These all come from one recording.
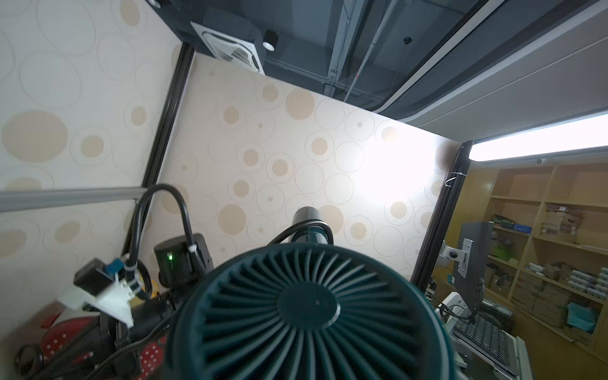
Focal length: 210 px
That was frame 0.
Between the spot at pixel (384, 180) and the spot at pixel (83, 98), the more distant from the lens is the spot at pixel (384, 180).
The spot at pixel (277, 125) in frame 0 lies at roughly 30.3 inches from the camera.
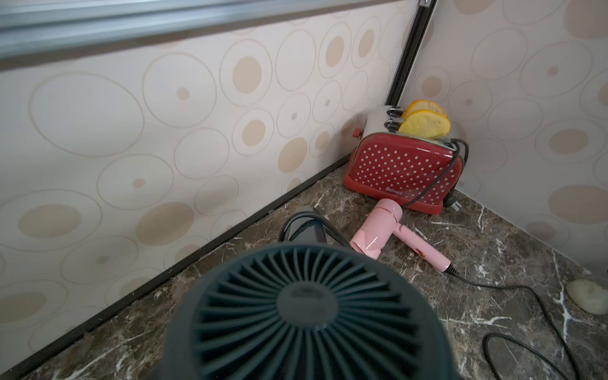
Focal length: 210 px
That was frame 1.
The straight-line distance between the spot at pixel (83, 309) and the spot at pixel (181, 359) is 21.9 inches.
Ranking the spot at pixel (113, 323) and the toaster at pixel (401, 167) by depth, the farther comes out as the toaster at pixel (401, 167).
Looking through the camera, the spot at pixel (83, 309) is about 16.0 inches away.
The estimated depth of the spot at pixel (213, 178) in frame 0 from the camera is 30.8 inches.
